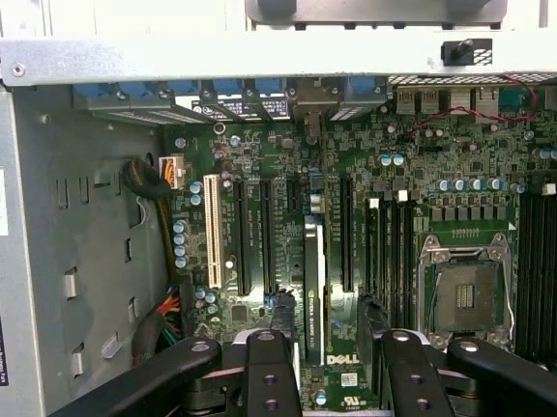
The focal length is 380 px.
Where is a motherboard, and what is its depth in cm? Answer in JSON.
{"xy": [392, 204], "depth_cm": 29.4}
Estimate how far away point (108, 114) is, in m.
0.199
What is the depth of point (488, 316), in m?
0.308
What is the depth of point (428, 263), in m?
0.303
